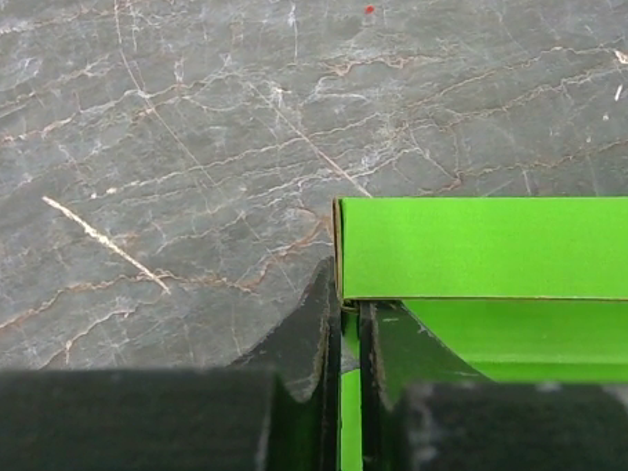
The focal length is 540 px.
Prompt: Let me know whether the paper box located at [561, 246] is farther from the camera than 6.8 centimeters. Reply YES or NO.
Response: YES

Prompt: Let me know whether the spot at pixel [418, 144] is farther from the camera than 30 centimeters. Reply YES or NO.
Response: NO

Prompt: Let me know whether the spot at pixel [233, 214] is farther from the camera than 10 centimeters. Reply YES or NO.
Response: YES

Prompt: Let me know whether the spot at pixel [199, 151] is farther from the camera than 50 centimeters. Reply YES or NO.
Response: NO

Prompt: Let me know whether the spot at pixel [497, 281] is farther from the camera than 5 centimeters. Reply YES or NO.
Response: YES

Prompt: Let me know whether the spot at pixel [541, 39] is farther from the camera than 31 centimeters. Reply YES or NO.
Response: NO

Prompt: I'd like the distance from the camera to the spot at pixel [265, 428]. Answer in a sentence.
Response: In this image, the depth of the spot at pixel [265, 428] is roughly 3.6 centimeters.

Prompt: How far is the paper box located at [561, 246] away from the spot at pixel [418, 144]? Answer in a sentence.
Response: The distance from the paper box located at [561, 246] to the spot at pixel [418, 144] is 10.5 centimeters.

